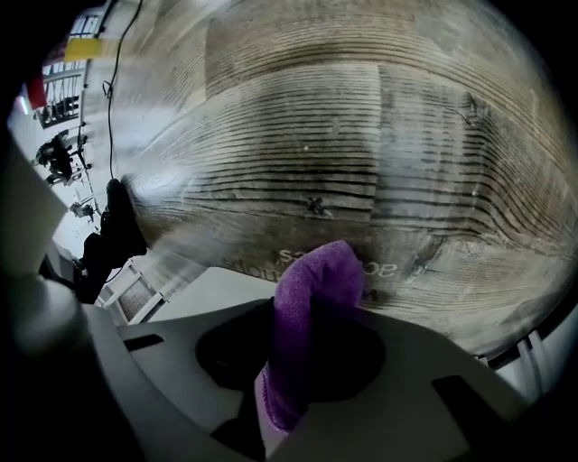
estimated depth of the surface at (291, 133) (centimeters): 6.8
deeper object, the surface at (304, 125) vs the surface at (272, 260): surface at (272, 260)
farther from camera (the surface at (271, 253) vs the surface at (300, 339)): surface at (271, 253)
